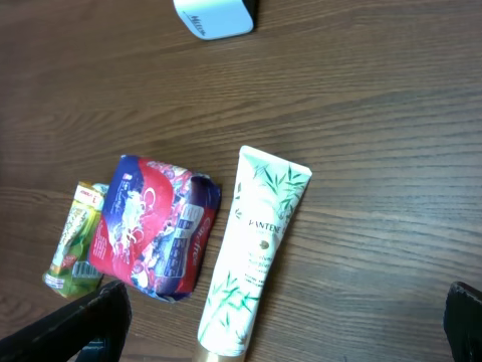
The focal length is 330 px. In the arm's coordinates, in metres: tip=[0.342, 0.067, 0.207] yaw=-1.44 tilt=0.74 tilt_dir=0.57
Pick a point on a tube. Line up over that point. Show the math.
Tube: at (271, 181)
Going straight down, the gripper lands at: (372, 269)
Error right in the picture ≈ -0.083 m
Error up in the picture ≈ 0.080 m
Picture right, in the arm's axes = (cos(yaw), sin(yaw)) = (cos(-1.44), sin(-1.44)) = (0.130, -0.991)
Picture up, in the arm's axes = (-sin(yaw), cos(yaw)) = (0.991, 0.130)
Move = error right · picture right + error up · picture up = -0.083 · (0.130, -0.991) + 0.080 · (0.991, 0.130) = (0.068, 0.093) m
New position = tip + move = (0.342, 0.067) + (0.068, 0.093) = (0.410, 0.160) m
Distance to move = √(0.068² + 0.093²) = 0.115 m
Lined up already (within 0.02 m)? 0.115 ≥ 0.02, so no
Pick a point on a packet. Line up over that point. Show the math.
Packet: at (72, 277)
Going straight down, the gripper lands at: (372, 269)
Error right in the picture ≈ -0.337 m
Error up in the picture ≈ -0.016 m
Picture right, in the arm's axes = (cos(yaw), sin(yaw)) = (cos(-1.44), sin(-1.44)) = (0.130, -0.991)
Picture up, in the arm's axes = (-sin(yaw), cos(yaw)) = (0.991, 0.130)
Move = error right · picture right + error up · picture up = -0.337 · (0.130, -0.991) + (-0.016) · (0.991, 0.130) = (-0.060, 0.332) m
New position = tip + move = (0.342, 0.067) + (-0.060, 0.332) = (0.282, 0.399) m
Distance to move = √((-0.060)² + 0.332²) = 0.337 m
Lined up already (within 0.02 m)? 0.337 ≥ 0.02, so no
